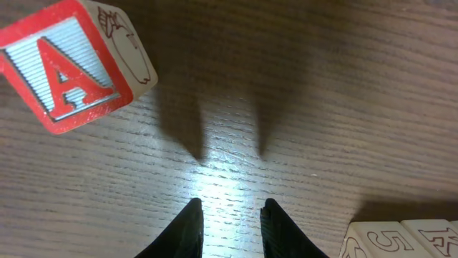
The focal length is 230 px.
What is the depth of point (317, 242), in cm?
13.6
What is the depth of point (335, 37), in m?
0.09
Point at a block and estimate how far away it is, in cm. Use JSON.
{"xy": [76, 69], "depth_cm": 6.4}
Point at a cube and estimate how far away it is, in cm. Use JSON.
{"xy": [376, 239], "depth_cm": 12.0}
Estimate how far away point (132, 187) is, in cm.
11.5
